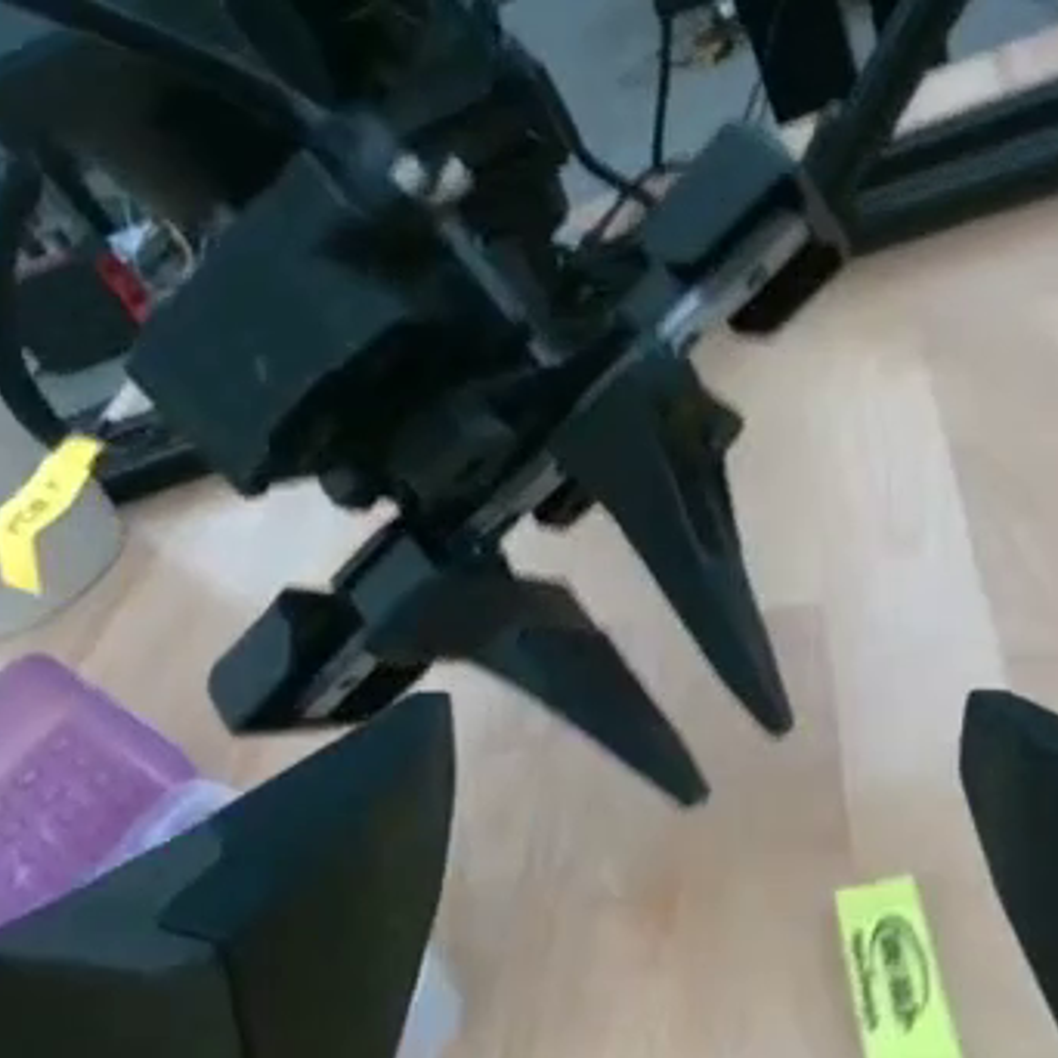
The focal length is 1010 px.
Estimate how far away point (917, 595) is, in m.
0.308
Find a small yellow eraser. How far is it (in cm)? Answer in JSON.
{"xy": [907, 1031], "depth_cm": 21.7}
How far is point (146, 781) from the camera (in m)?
0.371
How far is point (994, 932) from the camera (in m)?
0.229
